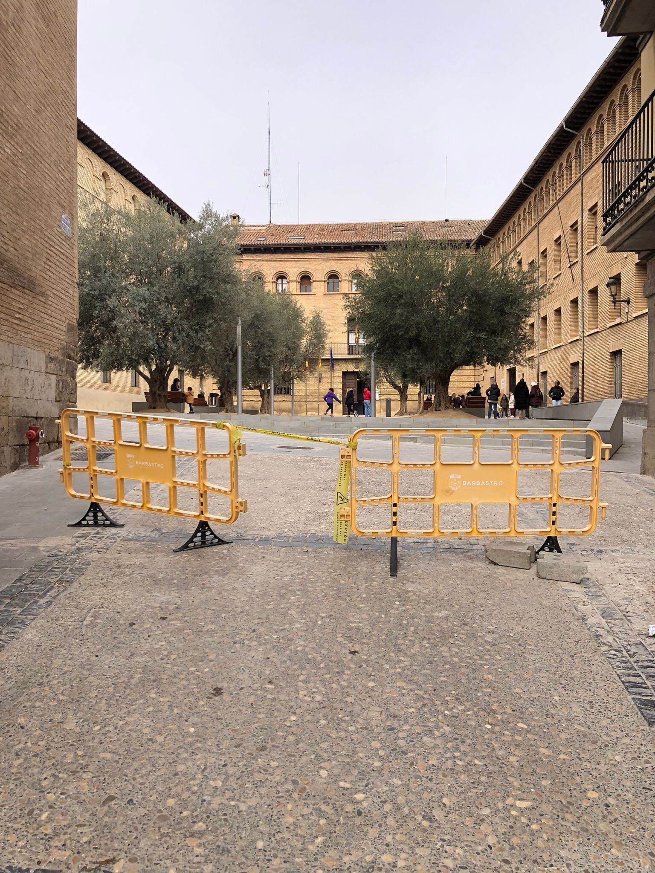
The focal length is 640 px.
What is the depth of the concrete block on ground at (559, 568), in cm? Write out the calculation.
Endpoints: (536, 564), (587, 571)
Actual size ~ 39.4 cm
Size in the image = sqrt((587 - 536)**2 + (571 - 564)**2) = 51 px
Distance from the camera = focal length * actual size / size in the image = 640 * 39.4 / 51 = 494.4 cm
